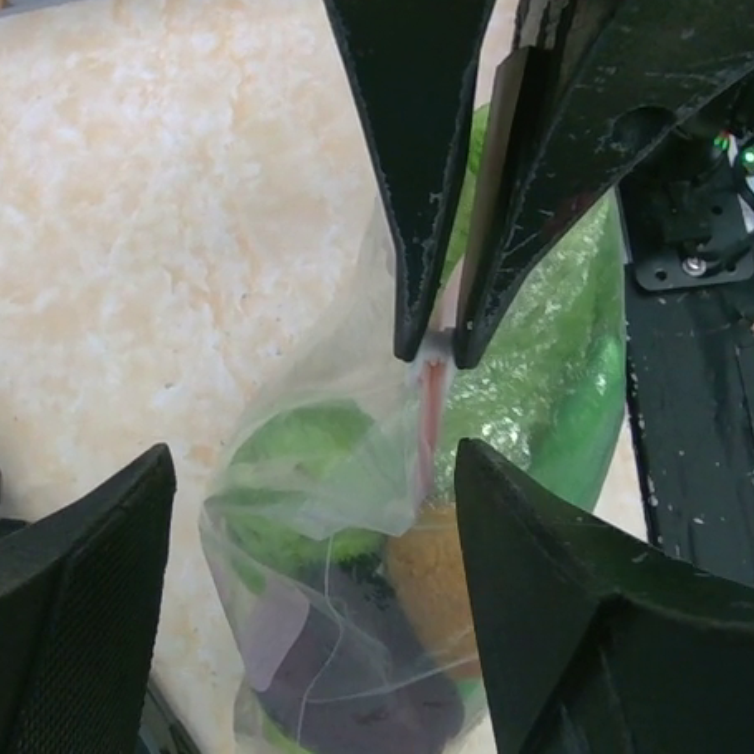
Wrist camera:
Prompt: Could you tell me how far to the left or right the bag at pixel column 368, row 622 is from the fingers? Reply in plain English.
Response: Measured sideways from the fingers, the position of the bag at pixel column 368, row 622 is 0.6 inches right.

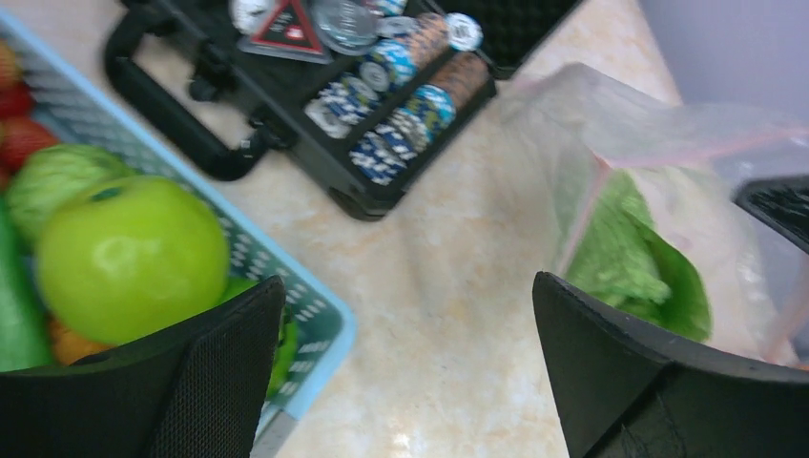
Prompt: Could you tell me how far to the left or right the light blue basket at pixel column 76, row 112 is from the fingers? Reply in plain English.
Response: Measured sideways from the fingers, the position of the light blue basket at pixel column 76, row 112 is 8.0 inches left.

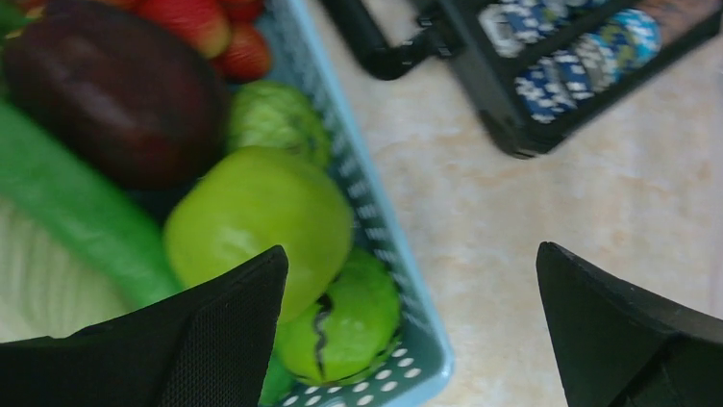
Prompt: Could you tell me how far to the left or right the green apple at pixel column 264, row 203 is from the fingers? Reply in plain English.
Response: Measured sideways from the fingers, the position of the green apple at pixel column 264, row 203 is 2.3 inches left.

